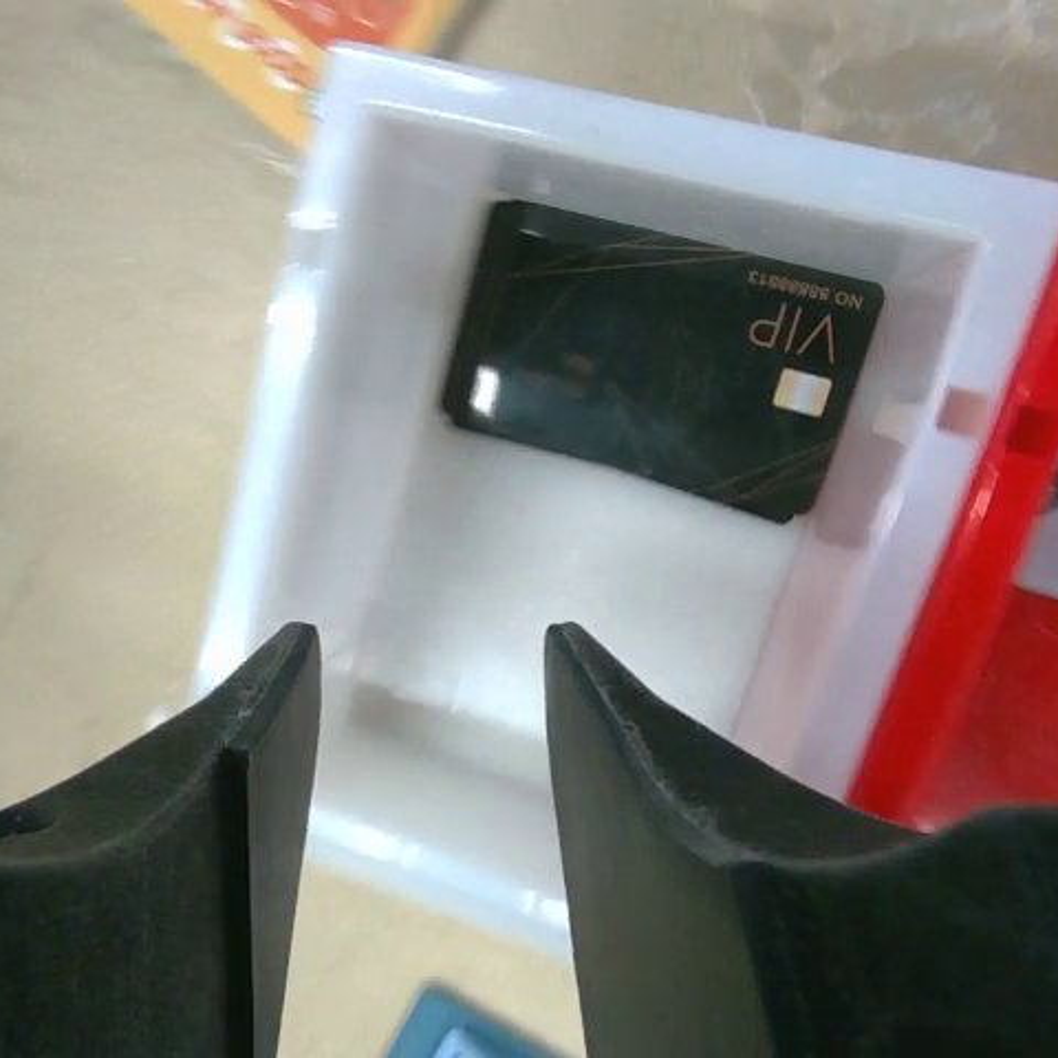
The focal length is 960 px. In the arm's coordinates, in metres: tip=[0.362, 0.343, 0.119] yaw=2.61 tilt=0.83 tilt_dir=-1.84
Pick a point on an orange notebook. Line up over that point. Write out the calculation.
Orange notebook: at (256, 42)
Spot straight below the gripper: (541, 566)
Gap right in the image ≈ -0.068 m
Gap up in the image ≈ 0.128 m
Image right, in the arm's axes = (cos(yaw), sin(yaw)) = (cos(2.61), sin(2.61)) = (-0.862, 0.507)
Image up, in the arm's axes = (-sin(yaw), cos(yaw)) = (-0.507, -0.862)
Move = gap right * image right + gap up * image up = -0.068 * (-0.862, 0.507) + 0.128 * (-0.507, -0.862) = (-0.006, -0.145) m
Target = tip + move = (0.362, 0.343) + (-0.006, -0.145) = (0.356, 0.198) m
Distance to move = sqrt((-0.006)^2 + (-0.145)^2) = 0.145 m
Lined up already (within 0.02 m)? 0.145 >= 0.02, so no
